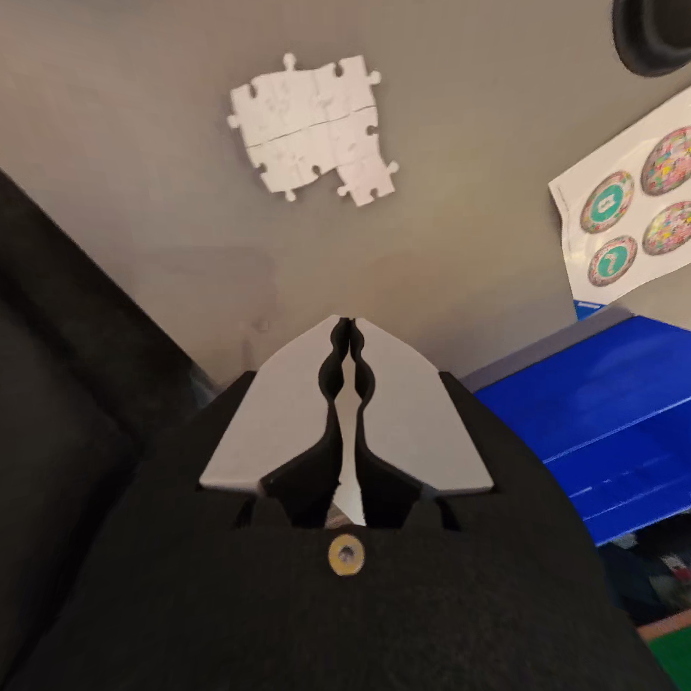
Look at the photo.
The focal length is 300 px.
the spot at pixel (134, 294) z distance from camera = 22.1 centimetres.
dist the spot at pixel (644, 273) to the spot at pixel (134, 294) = 44.3 centimetres.
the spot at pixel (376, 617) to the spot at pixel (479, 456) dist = 3.9 centimetres.
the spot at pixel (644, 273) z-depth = 28.3 centimetres.
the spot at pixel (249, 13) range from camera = 15.9 centimetres.
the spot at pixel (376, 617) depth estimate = 4.2 centimetres.
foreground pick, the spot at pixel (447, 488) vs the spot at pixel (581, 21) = The spot at pixel (447, 488).
